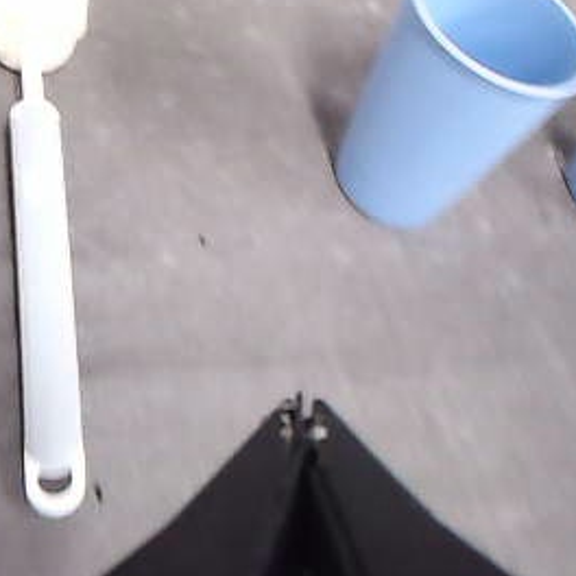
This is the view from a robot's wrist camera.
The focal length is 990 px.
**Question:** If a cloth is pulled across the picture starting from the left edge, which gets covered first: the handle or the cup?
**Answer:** the handle

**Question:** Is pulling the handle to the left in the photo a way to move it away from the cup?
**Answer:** yes

